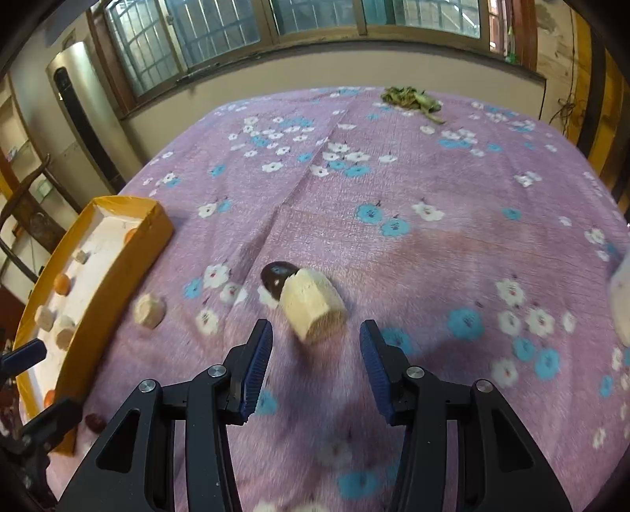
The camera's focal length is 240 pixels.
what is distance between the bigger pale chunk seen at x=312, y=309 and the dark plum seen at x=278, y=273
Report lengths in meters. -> 0.039 meters.
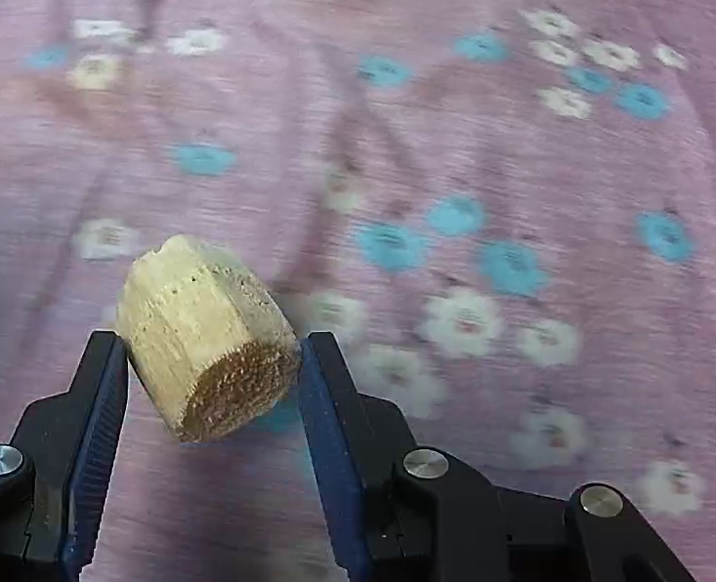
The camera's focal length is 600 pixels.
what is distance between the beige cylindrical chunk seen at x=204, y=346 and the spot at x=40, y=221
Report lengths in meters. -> 0.121 meters.
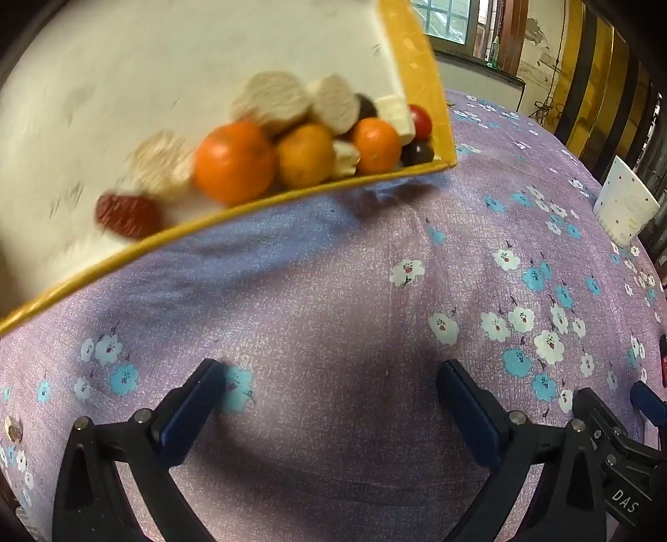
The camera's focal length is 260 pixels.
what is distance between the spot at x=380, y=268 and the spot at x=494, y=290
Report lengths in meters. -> 0.073 meters.
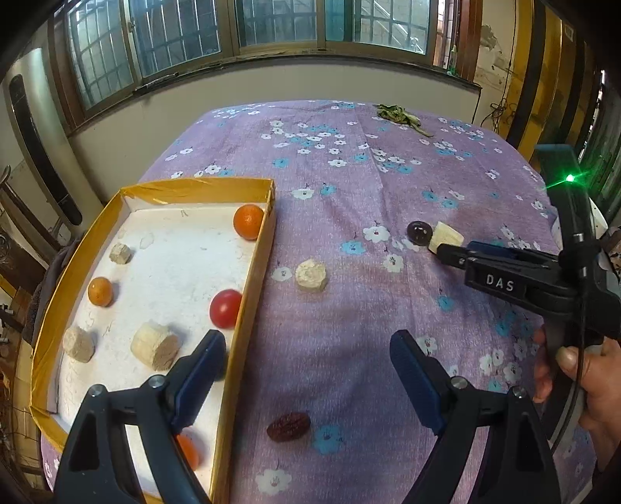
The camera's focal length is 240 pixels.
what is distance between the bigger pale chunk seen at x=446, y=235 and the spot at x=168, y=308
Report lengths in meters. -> 0.273 meters.
